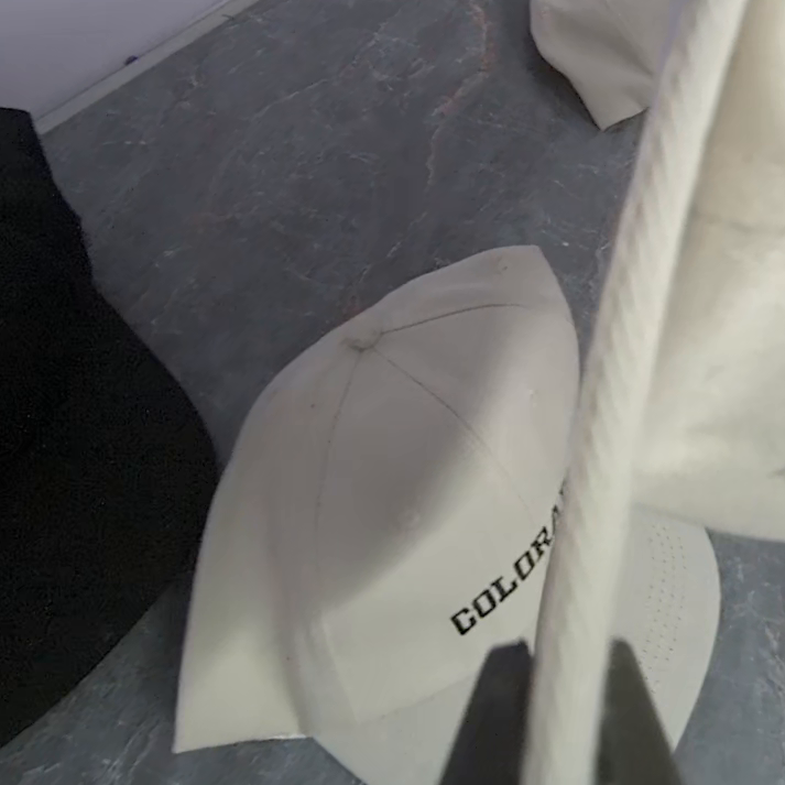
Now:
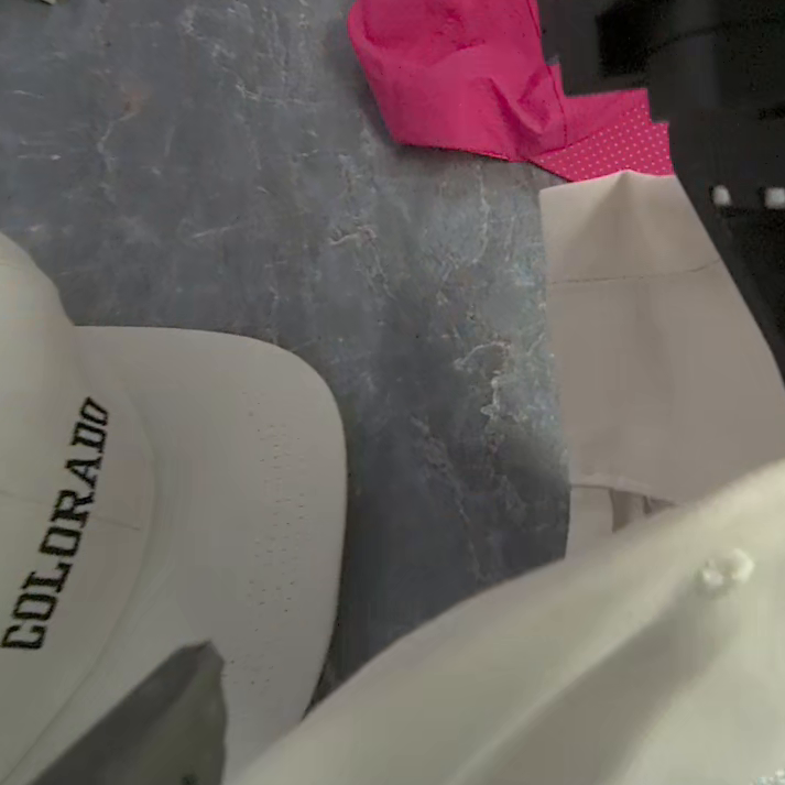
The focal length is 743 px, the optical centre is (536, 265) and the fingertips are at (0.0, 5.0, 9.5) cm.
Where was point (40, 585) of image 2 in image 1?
[496, 592]
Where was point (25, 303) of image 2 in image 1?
[573, 368]
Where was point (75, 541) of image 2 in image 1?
[529, 570]
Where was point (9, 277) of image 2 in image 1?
[569, 342]
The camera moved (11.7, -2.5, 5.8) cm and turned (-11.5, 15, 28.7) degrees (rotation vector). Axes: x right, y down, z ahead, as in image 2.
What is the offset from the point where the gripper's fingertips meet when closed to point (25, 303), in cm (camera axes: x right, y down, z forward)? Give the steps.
Match in image 1: (573, 368)
Lens distortion: small
Without the rotation = (573, 368) rotated by (11.5, -15, -28.7) degrees = (393, 242)
Shift in x = 393 - 25 = 368 px
Pixels from centre = 393 - 536 = -143 px
Depth = (focal length * move right - pixels from centre * move ahead) / shift = (743 * 11.7 - (-143) * 5.8) / 368 = (8693.1 - (-829.4)) / 368 = 9522.5 / 368 = 25.9 cm
Right of the camera ~ -17.9 cm
Down from the camera ~ 1.2 cm
From the fingertips = (right, down, depth) - fingertips = (-17.9, 1.2, 25.9) - (0.0, 5.0, 9.5) = (-17.9, -3.8, 16.4) cm
Would the fingertips close on that exact spot? no
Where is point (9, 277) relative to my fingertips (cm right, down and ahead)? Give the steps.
Match in image 1: (569, 342)
Lens distortion: small
Without the rotation = (569, 342) rotated by (11.5, -15, -28.7) degrees = (376, 221)
Shift in x = 376 - 9 = 367 px
Pixels from centre = 376 - 536 = -160 px
Depth = (focal length * move right - pixels from centre * move ahead) / shift = (743 * 11.7 - (-160) * 5.8) / 367 = (8693.1 - (-928)) / 367 = 9621.1 / 367 = 26.2 cm
Right of the camera = (x - centre x) * depth / focal length = (9 - 536) * 26.2 / 743 = -18.6 cm
Down from the camera = (y - centre y) * depth / focal length = (277 - 265) * 26.2 / 743 = 0.4 cm
From the fingertips = (right, down, depth) - fingertips = (-18.6, 0.4, 26.2) - (0.0, 5.0, 9.5) = (-18.6, -4.6, 16.7) cm
Would the fingertips close on that exact spot? no
